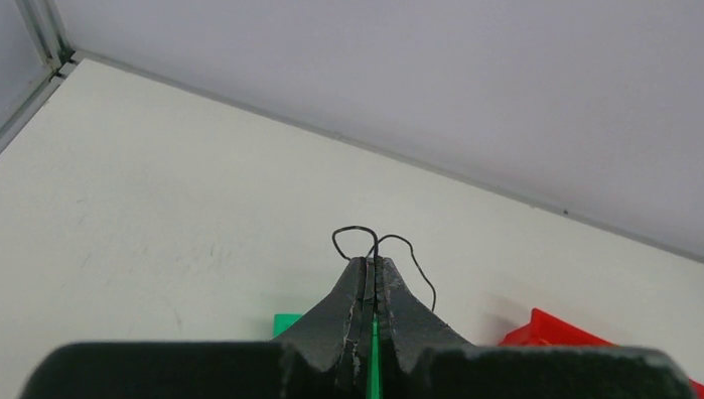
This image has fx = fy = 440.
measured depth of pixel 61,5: 24 inches
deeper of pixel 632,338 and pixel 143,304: pixel 632,338
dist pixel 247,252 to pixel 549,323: 15 inches
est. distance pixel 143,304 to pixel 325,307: 18 inches
